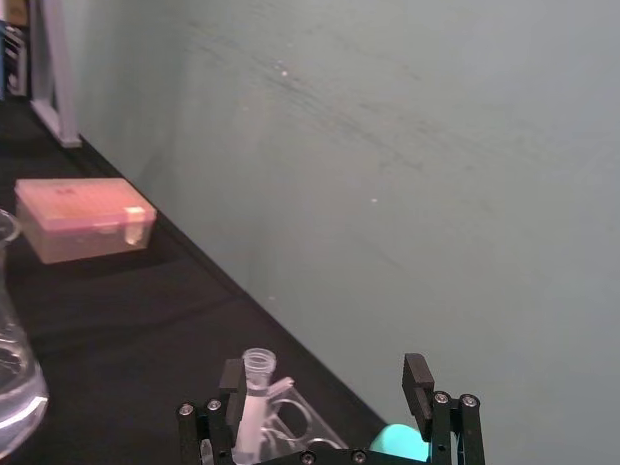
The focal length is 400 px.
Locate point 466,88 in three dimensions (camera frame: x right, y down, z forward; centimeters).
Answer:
(24.9, -23.0, 62.5)

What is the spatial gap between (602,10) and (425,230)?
385 millimetres

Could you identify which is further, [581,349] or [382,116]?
[382,116]

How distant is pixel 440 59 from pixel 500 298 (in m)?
0.403

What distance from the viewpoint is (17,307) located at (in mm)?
343

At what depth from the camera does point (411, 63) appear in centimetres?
67.2

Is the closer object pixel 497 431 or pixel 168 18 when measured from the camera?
pixel 497 431

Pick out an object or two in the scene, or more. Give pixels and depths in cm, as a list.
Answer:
- test tube (255, 389): 22.9 cm

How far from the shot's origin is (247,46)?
34.72 inches

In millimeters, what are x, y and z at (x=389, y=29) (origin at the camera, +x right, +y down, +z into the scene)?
(140, -357, 688)

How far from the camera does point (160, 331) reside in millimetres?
382

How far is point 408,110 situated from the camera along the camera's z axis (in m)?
0.686

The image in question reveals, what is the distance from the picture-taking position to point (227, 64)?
0.924 metres

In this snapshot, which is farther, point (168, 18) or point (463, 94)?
point (168, 18)

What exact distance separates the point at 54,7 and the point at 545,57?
0.696m

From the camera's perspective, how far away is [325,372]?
0.414 meters

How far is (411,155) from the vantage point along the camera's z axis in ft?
2.282

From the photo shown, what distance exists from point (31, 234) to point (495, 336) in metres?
0.672
